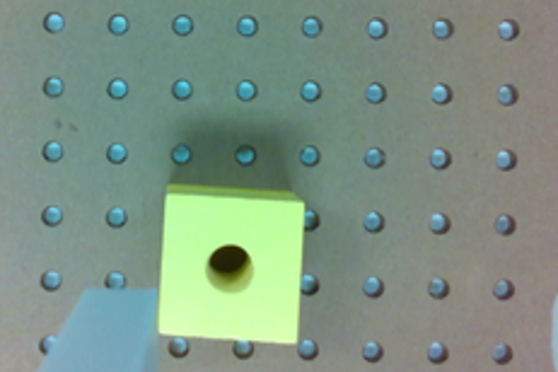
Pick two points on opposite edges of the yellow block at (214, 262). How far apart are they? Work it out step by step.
Real size ≈ 4.8 cm
Opposite edges: (162, 259), (299, 267)
Apparent size = √((299 − 162)² + (267 − 259)²) = 137 px
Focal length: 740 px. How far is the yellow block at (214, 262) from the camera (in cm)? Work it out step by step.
Depth = focal length × real size ÷ apparent size = 740 × 4.8 ÷ 137 = 25.9 cm
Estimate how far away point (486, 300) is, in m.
0.290
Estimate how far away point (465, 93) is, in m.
0.289
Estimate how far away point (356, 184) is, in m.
0.290
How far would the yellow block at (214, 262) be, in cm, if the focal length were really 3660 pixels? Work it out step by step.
Depth = focal length × real size ÷ apparent size = 3660 × 4.8 ÷ 137 = 128.2 cm
